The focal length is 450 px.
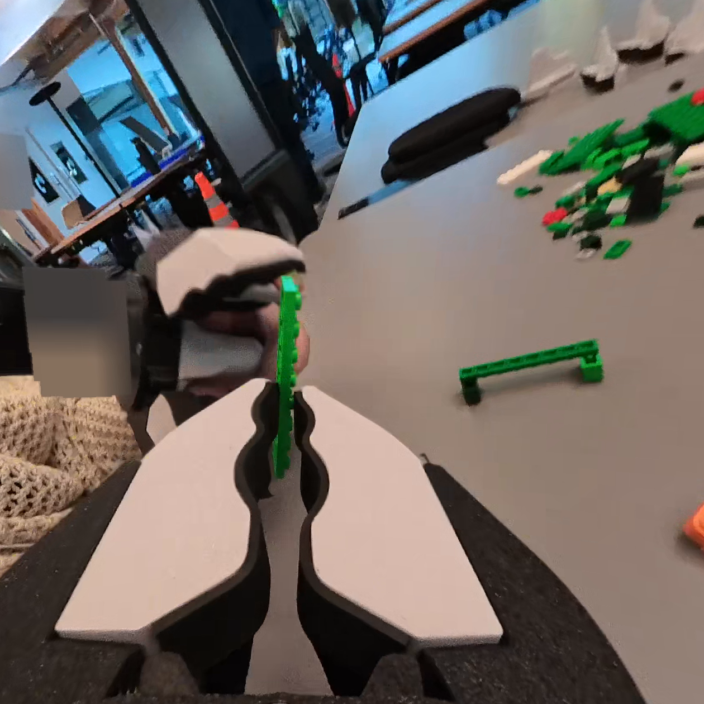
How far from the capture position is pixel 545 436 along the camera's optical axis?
0.735 feet

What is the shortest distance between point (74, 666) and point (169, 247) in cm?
18.2

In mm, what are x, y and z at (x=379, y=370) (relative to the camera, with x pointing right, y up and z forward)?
(17, -17, 323)

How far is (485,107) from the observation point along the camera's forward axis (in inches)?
28.29

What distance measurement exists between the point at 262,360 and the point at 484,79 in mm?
1020

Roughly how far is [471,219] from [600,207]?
113mm

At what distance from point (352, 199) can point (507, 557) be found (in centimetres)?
76.8

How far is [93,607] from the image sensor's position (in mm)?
56

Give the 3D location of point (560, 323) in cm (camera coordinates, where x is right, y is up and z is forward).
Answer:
(11.7, 1.1, 28.7)

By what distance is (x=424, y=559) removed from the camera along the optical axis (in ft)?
0.235

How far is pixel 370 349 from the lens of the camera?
13.80 inches

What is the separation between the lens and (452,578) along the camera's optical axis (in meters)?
0.069

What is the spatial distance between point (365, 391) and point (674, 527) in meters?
0.179

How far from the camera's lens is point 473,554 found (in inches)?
2.93

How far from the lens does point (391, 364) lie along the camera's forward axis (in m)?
0.323

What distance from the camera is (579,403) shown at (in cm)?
23.3

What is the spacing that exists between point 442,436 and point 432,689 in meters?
0.197

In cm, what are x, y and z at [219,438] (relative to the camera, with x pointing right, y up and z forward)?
(-3.0, -2.0, 9.6)
